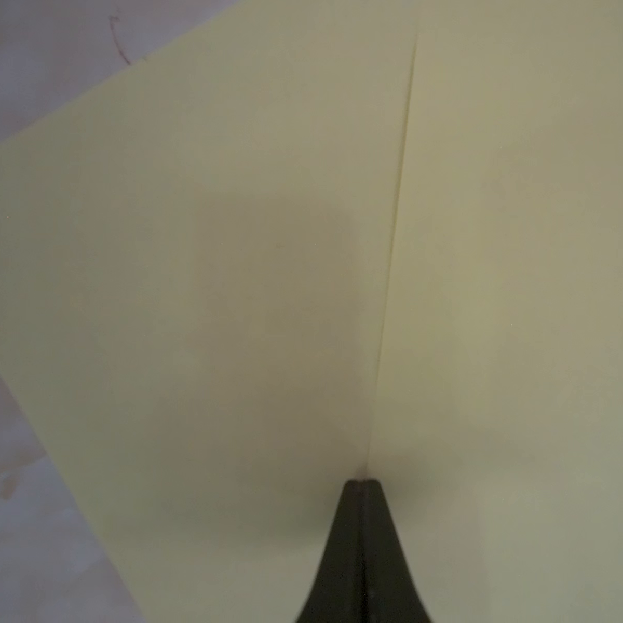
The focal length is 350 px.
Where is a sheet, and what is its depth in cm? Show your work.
Location: (159, 247)
Endpoints: (132, 66), (365, 456)
Span in pixels = sqrt((365 - 132)^2 + (456 - 66)^2) = 454 px
Actual span ≈ 10.9 cm
Distance from the camera = focal length * actual span / span in pixels = 350 * 10.9 / 454 = 8.4 cm
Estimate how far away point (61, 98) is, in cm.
8.7
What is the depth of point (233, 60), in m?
0.085
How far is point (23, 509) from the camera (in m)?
0.096
